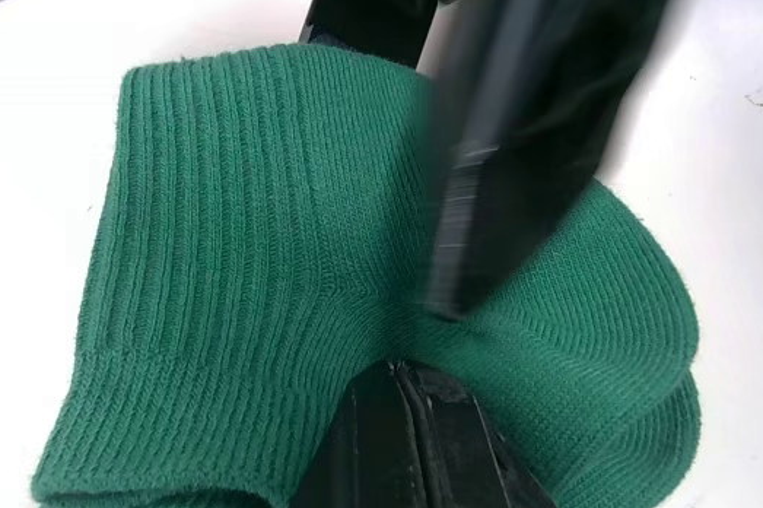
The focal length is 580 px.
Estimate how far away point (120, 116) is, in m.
0.092
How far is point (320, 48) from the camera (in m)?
0.098
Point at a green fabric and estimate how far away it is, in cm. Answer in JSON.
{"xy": [229, 253], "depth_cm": 9.3}
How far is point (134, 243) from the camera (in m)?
0.089
